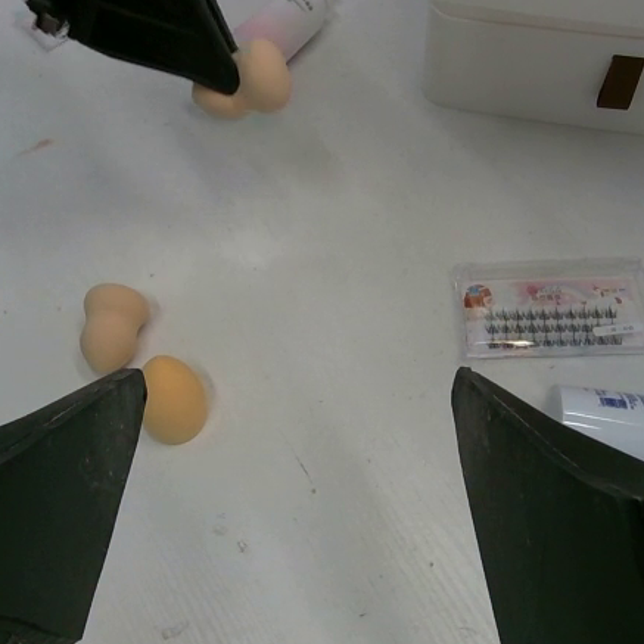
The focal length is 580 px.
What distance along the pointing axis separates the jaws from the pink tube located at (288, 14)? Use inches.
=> Roughly 15.6 in ahead of the tips.
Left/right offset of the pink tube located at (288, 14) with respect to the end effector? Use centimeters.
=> Best guess: 2.3 cm left.
